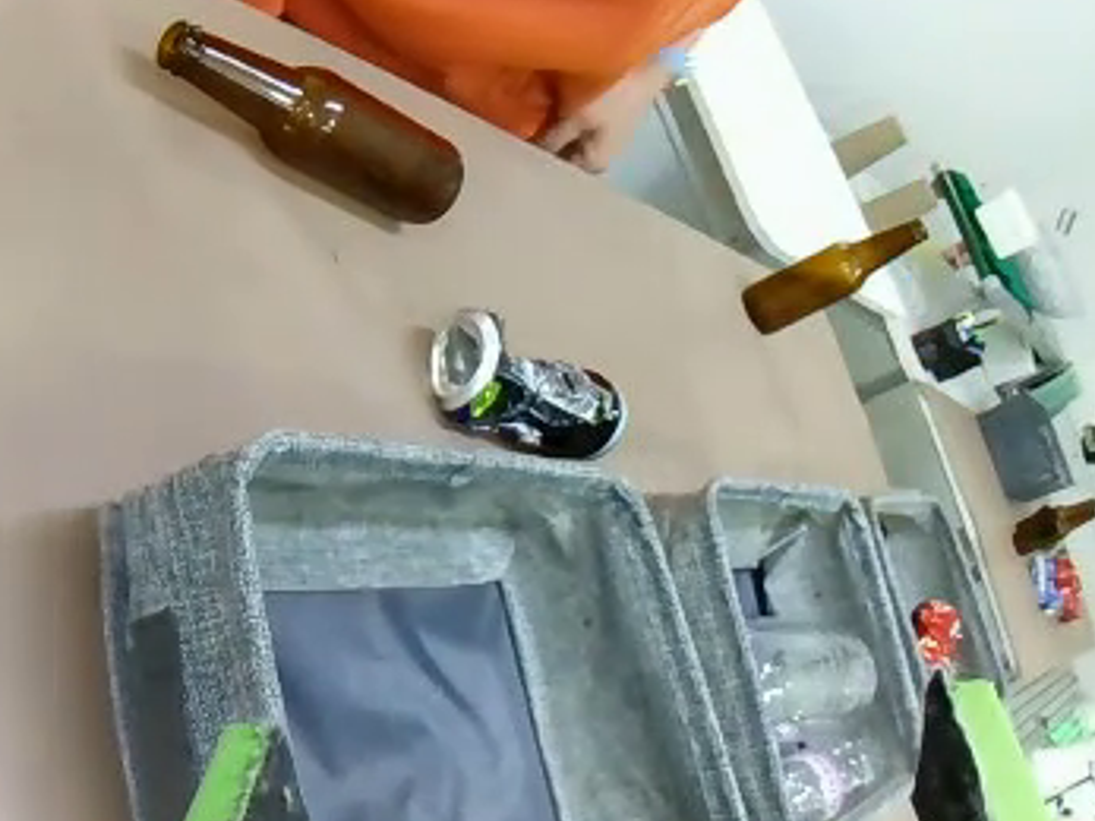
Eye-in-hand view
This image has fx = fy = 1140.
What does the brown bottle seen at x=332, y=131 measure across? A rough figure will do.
Width-wise, the brown bottle seen at x=332, y=131 comes in at 51 mm.
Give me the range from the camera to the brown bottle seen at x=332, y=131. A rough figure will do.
The brown bottle seen at x=332, y=131 sits 579 mm from the camera.
